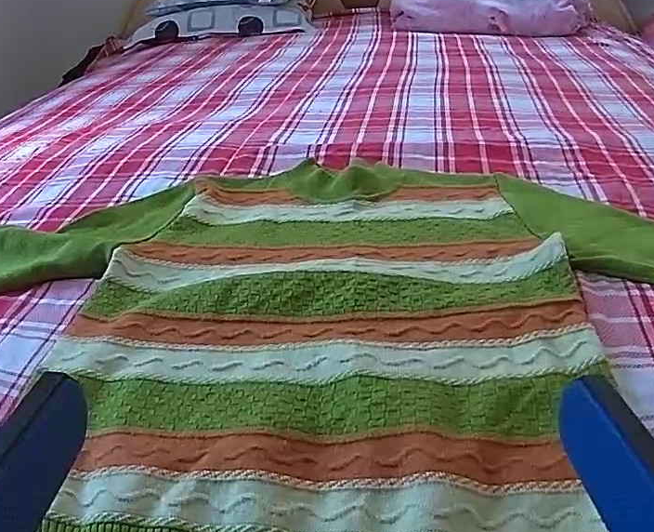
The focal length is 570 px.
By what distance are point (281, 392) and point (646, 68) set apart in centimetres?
112.4

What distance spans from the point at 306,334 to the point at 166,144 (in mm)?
497

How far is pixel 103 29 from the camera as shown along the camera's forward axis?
6.742ft

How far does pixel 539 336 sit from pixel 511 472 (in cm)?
11.4

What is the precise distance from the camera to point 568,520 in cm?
26.5

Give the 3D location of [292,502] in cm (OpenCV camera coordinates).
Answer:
(-1.8, 12.9, 29.2)

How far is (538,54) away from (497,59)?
144mm

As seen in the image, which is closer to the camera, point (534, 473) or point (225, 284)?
point (534, 473)

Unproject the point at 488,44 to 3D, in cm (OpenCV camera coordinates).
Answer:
(39.9, -53.5, 128.8)

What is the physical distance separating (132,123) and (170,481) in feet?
2.57

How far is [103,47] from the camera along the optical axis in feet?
6.53

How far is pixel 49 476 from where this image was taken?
3.80 inches

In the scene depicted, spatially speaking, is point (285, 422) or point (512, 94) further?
point (512, 94)

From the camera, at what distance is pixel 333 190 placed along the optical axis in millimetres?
614

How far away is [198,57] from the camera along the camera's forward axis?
4.628 ft

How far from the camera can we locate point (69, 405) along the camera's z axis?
4.24 inches

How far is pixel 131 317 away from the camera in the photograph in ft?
1.43

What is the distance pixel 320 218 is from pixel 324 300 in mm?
159

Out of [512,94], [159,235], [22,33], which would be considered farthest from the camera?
[22,33]

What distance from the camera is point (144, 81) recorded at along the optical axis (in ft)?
4.01

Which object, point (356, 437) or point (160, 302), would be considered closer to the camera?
point (356, 437)

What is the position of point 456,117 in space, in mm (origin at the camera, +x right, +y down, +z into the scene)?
(196, -220, 824)

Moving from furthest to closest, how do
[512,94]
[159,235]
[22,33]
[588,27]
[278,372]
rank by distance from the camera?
[22,33], [588,27], [512,94], [159,235], [278,372]
